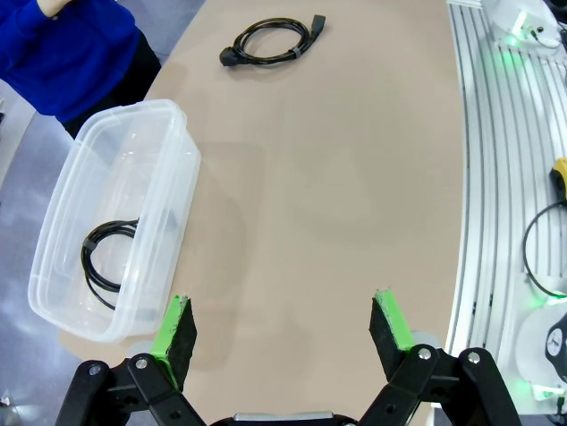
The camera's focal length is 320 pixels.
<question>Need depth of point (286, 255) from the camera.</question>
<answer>16.3 inches or so.</answer>
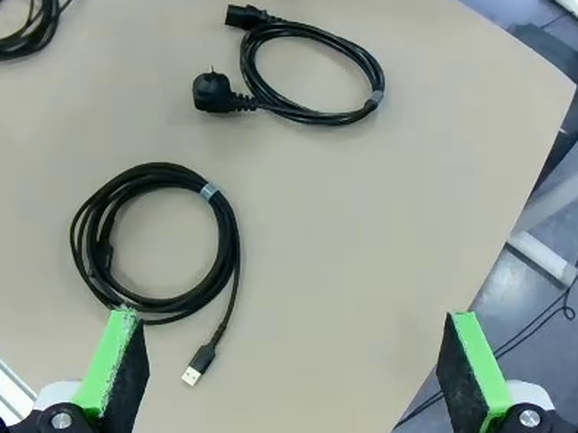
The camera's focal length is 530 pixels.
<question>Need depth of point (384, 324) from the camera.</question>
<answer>17.8 inches or so.</answer>
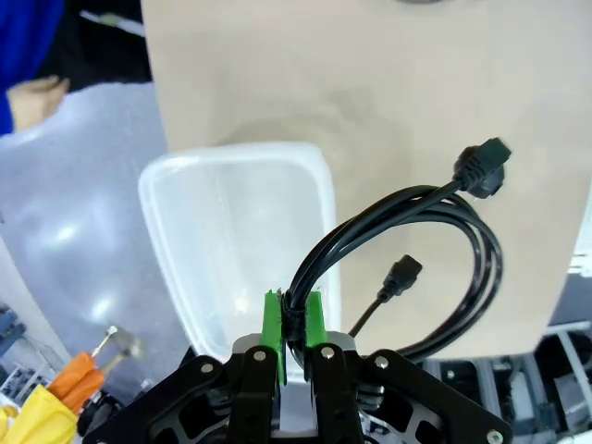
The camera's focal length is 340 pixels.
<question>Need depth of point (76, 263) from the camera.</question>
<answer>80.6 inches or so.</answer>
